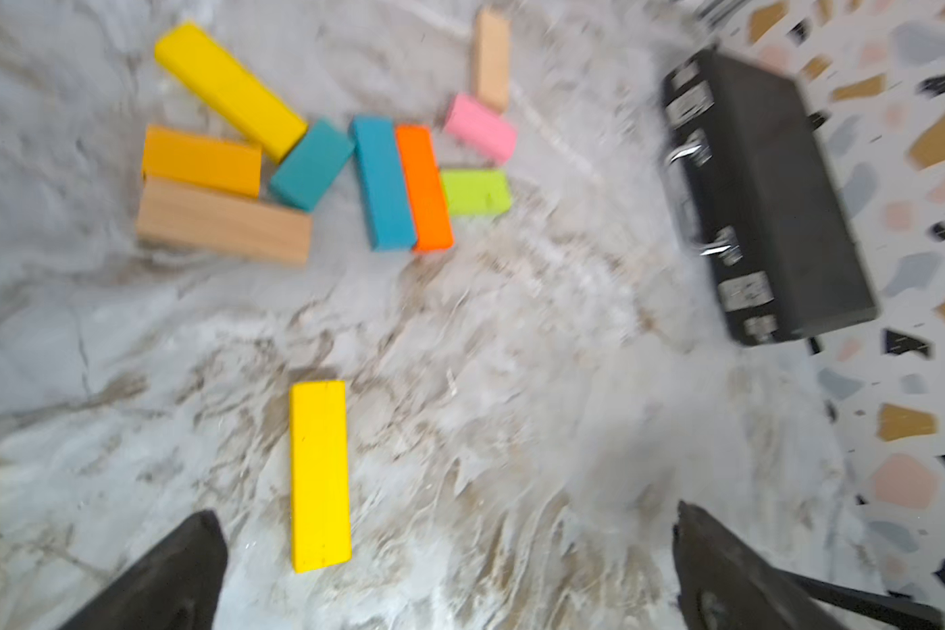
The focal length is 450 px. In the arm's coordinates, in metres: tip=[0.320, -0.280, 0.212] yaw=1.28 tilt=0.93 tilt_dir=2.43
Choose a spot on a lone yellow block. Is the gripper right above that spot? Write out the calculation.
Lone yellow block: at (321, 476)
Spot straight below the gripper: (279, 485)
Gap right in the picture ≈ 0.020 m
Gap up in the picture ≈ 0.004 m
Picture right, in the arm's axes = (cos(yaw), sin(yaw)) = (cos(1.28), sin(1.28)) = (0.287, 0.958)
Picture up, in the arm's axes = (-sin(yaw), cos(yaw)) = (-0.958, 0.287)
Move = gap right * picture right + gap up * picture up = 0.020 * (0.287, 0.958) + 0.004 * (-0.958, 0.287) = (0.002, 0.020) m
Goal = tip + move = (0.320, -0.280) + (0.002, 0.020) = (0.322, -0.260) m
Distance to move = sqrt(0.002^2 + 0.020^2) = 0.02010 m
Lined up (within 0.02 m)? 0.02010 >= 0.02, so no
